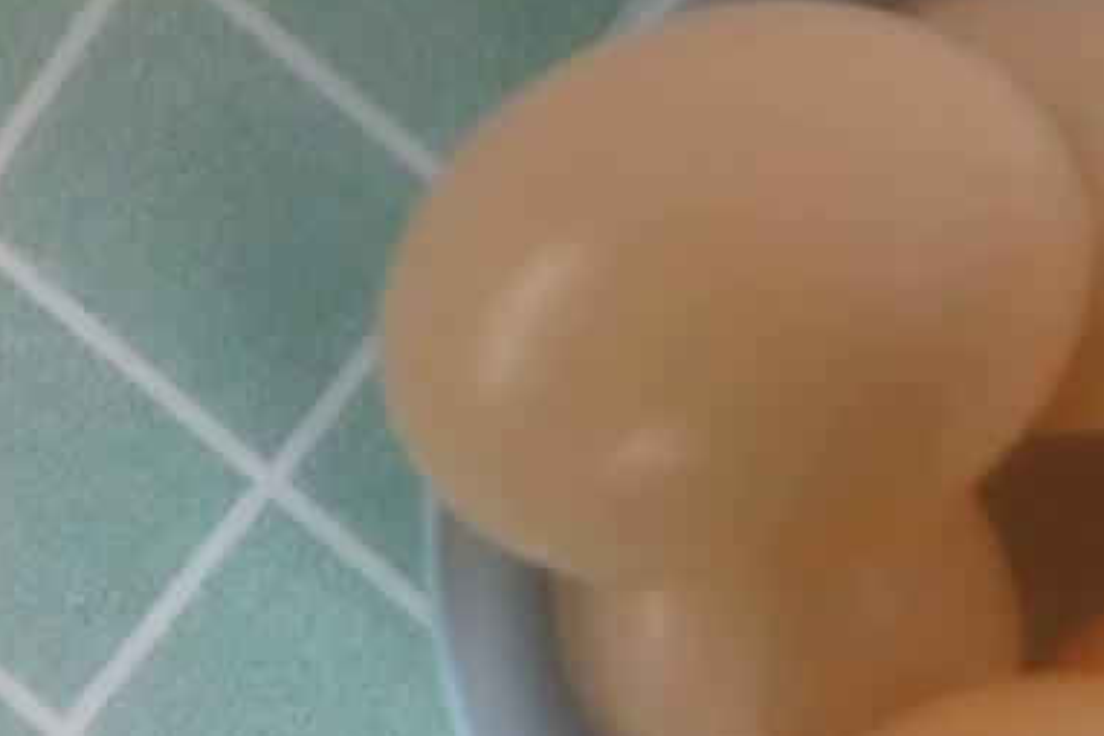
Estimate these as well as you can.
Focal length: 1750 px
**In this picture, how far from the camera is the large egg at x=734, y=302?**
0.121 m

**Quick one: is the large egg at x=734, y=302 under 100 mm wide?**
yes

